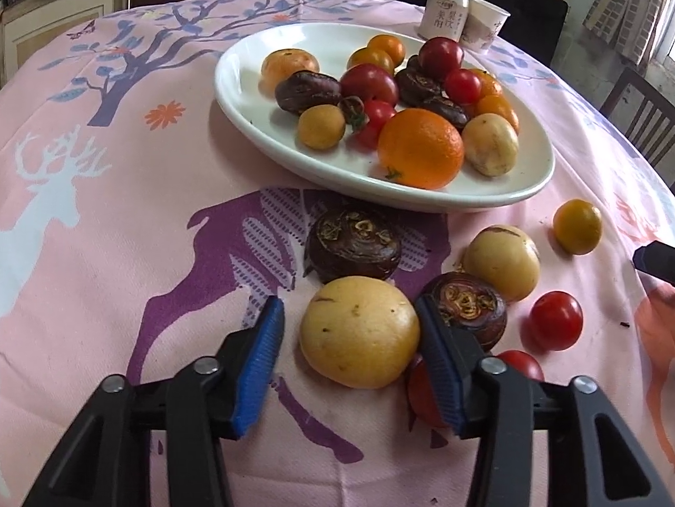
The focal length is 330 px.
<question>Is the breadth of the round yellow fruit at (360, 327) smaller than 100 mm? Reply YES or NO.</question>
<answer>YES</answer>
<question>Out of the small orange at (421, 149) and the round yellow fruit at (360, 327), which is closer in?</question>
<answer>round yellow fruit</answer>
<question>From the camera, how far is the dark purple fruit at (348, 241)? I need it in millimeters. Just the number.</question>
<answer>136</answer>
